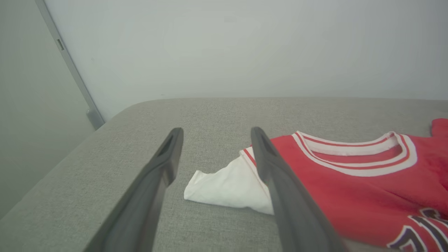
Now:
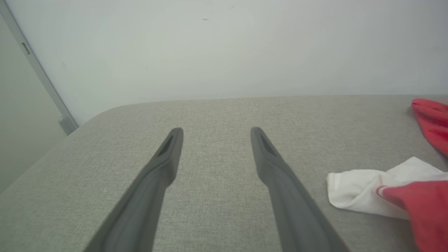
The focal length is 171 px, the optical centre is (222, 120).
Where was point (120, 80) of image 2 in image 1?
[145, 77]
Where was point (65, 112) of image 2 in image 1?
[92, 105]
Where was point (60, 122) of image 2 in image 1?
[87, 114]
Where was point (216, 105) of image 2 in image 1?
[238, 103]
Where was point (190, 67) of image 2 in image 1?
[212, 67]
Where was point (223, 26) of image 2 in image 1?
[245, 28]
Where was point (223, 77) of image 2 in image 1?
[242, 77]
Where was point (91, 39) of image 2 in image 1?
[121, 37]
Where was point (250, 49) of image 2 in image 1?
[270, 51]
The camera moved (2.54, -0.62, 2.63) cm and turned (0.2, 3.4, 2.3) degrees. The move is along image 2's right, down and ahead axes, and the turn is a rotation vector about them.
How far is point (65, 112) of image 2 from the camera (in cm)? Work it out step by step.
Same point in image 1: (92, 105)
Lens distortion: too large to triangulate
Depth ≈ 68.3 cm
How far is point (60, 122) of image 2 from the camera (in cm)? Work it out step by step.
Same point in image 1: (87, 114)
Lens distortion: too large to triangulate
Depth ≈ 66.2 cm
